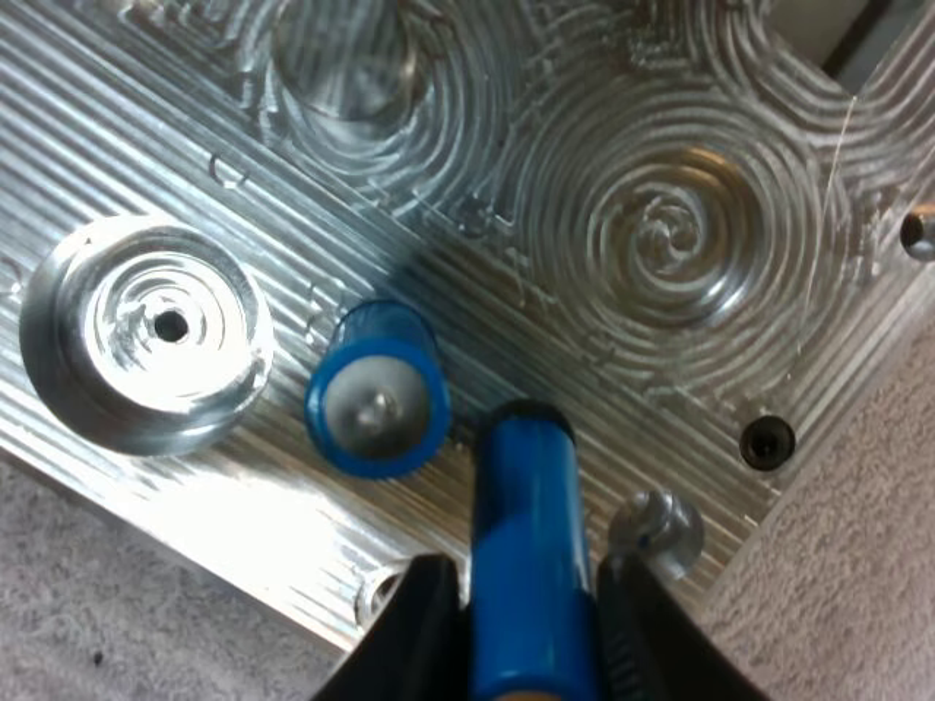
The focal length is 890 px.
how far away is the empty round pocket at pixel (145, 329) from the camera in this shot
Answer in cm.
15 cm
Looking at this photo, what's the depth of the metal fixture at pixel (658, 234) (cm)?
15 cm
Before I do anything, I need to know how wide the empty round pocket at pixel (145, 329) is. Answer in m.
0.04 m
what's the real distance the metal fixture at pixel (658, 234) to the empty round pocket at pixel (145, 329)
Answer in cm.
9 cm
